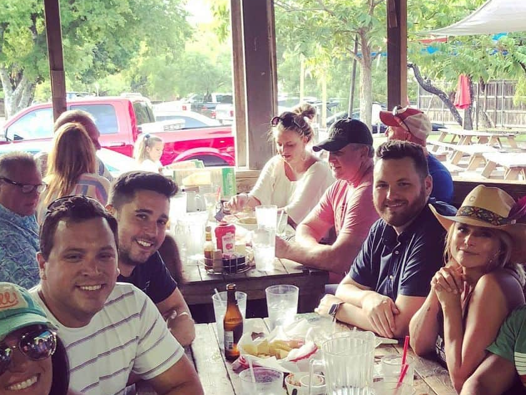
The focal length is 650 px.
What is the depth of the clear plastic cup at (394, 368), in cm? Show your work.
Endpoints: (377, 367), (414, 367)
Actual size ~ 11.6 cm
Size in pixels = 414 - 377 = 37 px
Distance from the camera = focal length * actual size / size in pixels = 650 * 11.6 / 37 = 203.8 cm
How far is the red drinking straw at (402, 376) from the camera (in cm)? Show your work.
Endpoints: (406, 363), (398, 387)
Actual size ~ 7.1 cm
Size in pixels = sqrt((406 - 398)**2 + (387 - 363)**2) = 25 px
Distance from the camera = focal length * actual size / size in pixels = 650 * 7.1 / 25 = 184.6 cm
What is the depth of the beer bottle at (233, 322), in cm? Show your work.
Endpoints: (234, 284), (231, 361)
Actual size ~ 29.4 cm
Size in pixels = sqrt((234 - 231)**2 + (361 - 284)**2) = 77 px
Distance from the camera = focal length * actual size / size in pixels = 650 * 29.4 / 77 = 248.2 cm
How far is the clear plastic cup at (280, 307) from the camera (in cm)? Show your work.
Endpoints: (282, 284), (282, 326)
Actual size ~ 16.9 cm
Size in pixels = 326 - 284 = 42 px
Distance from the camera = focal length * actual size / size in pixels = 650 * 16.9 / 42 = 261.5 cm
